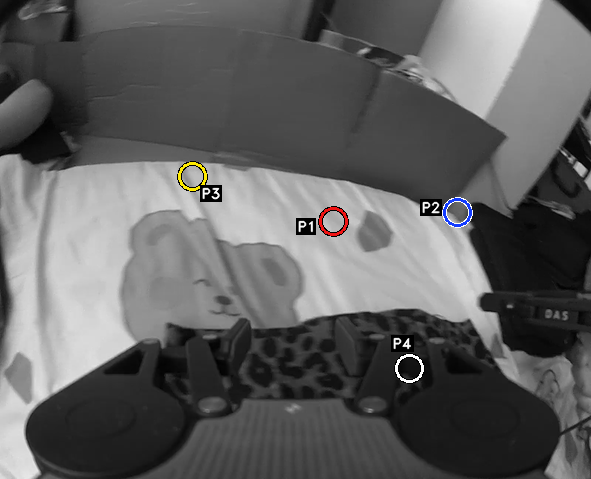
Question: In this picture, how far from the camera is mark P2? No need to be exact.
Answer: 481 millimetres

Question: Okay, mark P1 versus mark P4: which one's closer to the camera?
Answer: Mark P4

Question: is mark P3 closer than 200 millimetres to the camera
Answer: No

